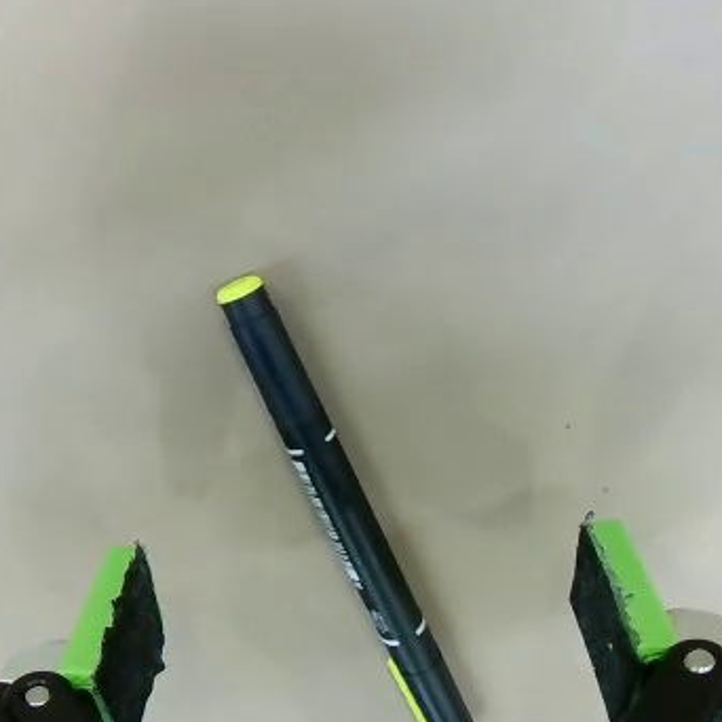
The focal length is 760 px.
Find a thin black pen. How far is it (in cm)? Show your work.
Pixel: (343, 509)
Edges: (326, 529), (372, 507)
Apparent span = √((372 - 326)² + (529 - 507)²) = 51 px
True span ≈ 1.1 cm
Distance from the camera = focal length × true span / apparent span = 760 × 1.1 / 51 = 16.4 cm
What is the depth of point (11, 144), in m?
0.15
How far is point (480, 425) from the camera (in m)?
0.16
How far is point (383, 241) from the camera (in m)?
0.15
